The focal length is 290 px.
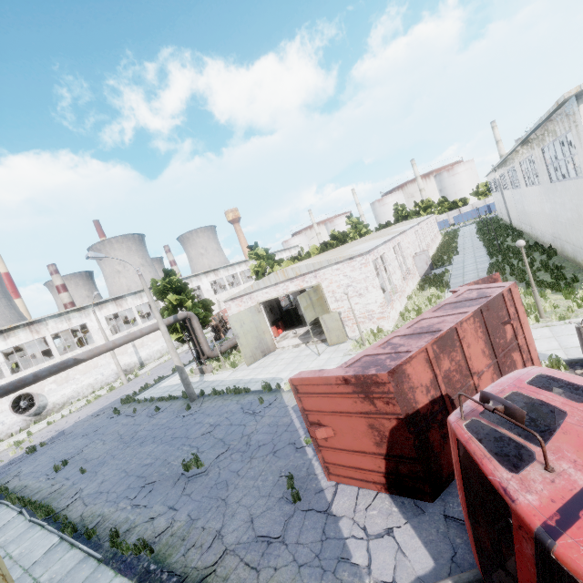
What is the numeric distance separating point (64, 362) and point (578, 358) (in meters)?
22.7

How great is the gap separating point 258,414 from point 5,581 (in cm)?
850

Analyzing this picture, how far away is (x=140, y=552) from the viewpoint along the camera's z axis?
26.2 ft

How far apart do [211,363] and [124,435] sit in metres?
8.87

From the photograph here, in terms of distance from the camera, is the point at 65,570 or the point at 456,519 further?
the point at 65,570

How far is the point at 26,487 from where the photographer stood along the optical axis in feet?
49.2

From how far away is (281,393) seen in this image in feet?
48.4

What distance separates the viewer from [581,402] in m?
7.45

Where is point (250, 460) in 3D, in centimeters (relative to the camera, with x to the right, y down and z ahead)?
(-146, 593, 1023)

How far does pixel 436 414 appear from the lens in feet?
21.4

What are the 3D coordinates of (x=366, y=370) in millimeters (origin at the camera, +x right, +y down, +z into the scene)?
(1651, 1731, 6402)

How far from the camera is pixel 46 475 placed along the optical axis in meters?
15.6

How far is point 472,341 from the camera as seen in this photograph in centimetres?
736

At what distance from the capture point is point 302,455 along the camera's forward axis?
30.9 feet

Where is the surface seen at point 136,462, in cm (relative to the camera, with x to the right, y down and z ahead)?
(-707, 778, 1327)

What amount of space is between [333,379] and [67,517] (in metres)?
12.0

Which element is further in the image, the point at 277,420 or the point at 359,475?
the point at 277,420

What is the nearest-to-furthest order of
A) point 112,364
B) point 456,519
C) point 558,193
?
point 456,519, point 558,193, point 112,364

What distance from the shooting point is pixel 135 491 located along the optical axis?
35.9ft

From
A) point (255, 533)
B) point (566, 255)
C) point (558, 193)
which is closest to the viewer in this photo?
point (255, 533)

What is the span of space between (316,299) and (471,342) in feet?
38.8

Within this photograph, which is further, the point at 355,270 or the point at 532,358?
the point at 355,270

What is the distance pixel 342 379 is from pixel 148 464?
433 inches
